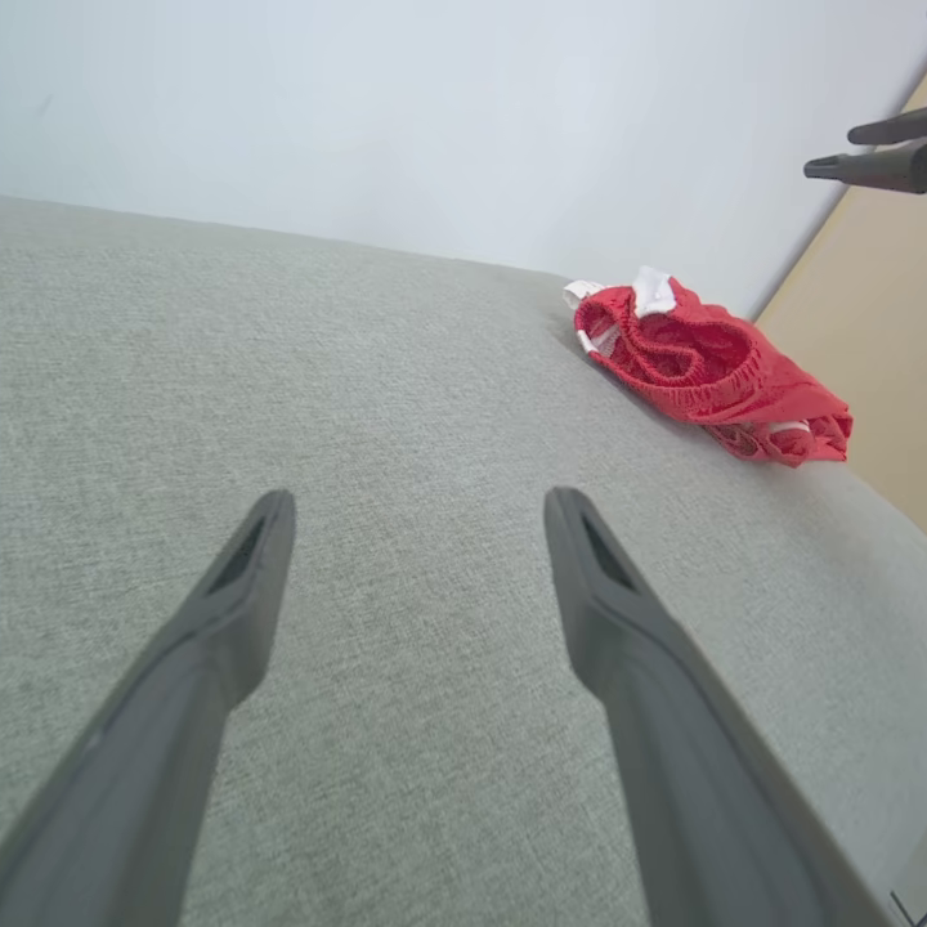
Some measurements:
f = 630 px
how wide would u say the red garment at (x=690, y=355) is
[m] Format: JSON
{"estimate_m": 0.063}
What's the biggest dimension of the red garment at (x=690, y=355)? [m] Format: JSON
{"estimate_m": 0.195}
